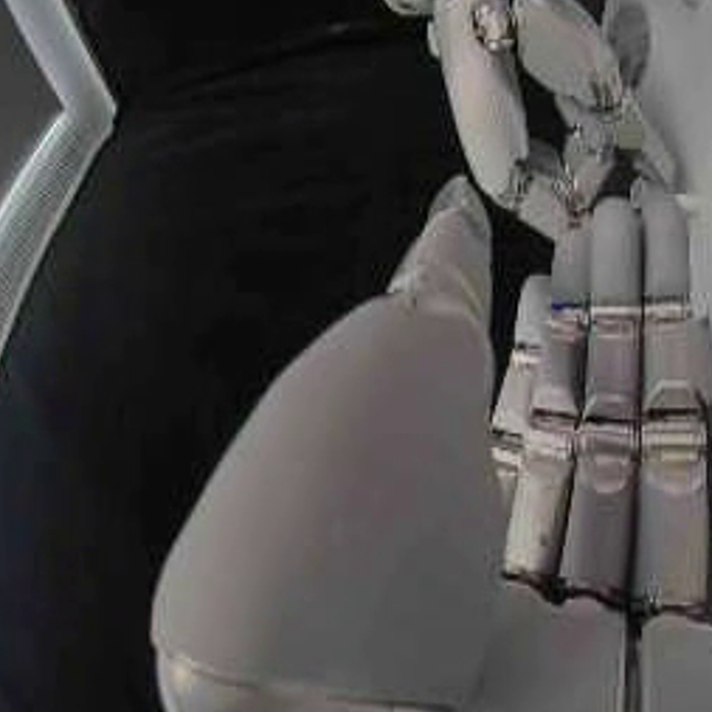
<question>Which one's nearer, the point at [97, 386] or the point at [206, 409]?
a. the point at [97, 386] b. the point at [206, 409]</question>
<answer>b</answer>
<question>Please report the distance between the lens and the point at [277, 364].
a. 81 centimetres b. 175 centimetres</question>
<answer>a</answer>
<question>How much is the distance from the point at [257, 316] to the point at [97, 386]?
a. 237 centimetres b. 56 centimetres c. 146 centimetres d. 90 centimetres</question>
<answer>b</answer>
<question>From the camera, how far is the point at [257, 316]?
a. 48 centimetres b. 88 centimetres</question>
<answer>b</answer>
<question>At what distance from the camera does the point at [164, 282] appear?
a. 103 centimetres b. 177 centimetres</question>
<answer>a</answer>
